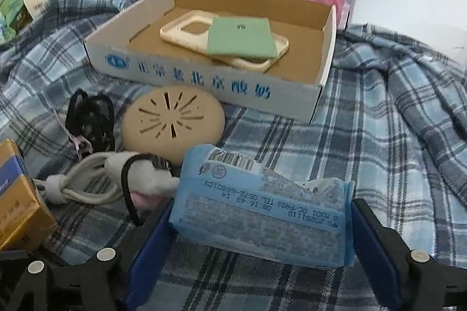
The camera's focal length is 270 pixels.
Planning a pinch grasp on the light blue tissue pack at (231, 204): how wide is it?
The breadth of the light blue tissue pack at (231, 204) is about 3.3 cm.
